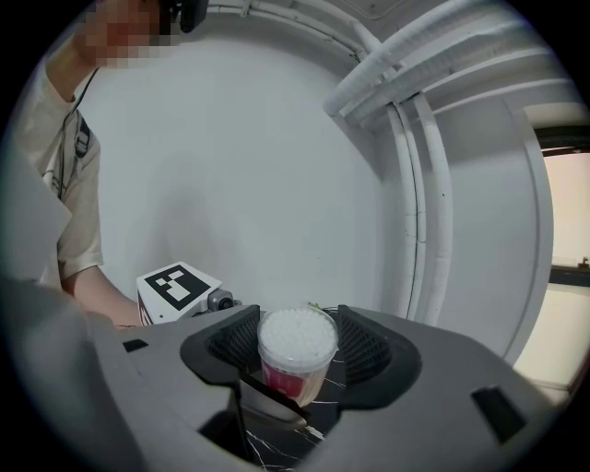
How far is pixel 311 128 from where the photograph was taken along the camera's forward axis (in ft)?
2.521

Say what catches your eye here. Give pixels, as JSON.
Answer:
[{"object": "lid", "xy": [297, 335]}]

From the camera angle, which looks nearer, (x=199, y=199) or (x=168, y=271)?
(x=168, y=271)

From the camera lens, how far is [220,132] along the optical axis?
1.835 feet

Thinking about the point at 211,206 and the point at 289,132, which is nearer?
the point at 211,206

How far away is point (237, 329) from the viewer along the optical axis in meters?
0.069

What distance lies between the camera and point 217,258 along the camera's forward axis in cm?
58.3

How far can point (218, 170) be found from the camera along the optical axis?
1.871ft

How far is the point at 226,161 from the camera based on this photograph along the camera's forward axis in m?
0.584

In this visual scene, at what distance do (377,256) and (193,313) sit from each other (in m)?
1.205

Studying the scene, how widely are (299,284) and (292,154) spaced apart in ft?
2.402

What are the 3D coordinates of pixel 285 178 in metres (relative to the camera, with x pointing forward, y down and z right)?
(0.709, -0.308, -0.063)

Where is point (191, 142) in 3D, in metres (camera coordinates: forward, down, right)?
(0.504, -0.454, -0.512)

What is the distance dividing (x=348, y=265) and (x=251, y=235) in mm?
657

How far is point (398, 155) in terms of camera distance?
0.706 meters

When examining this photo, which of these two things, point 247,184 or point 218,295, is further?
point 247,184

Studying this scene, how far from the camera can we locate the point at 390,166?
97.3 cm

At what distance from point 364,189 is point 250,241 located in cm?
88.0
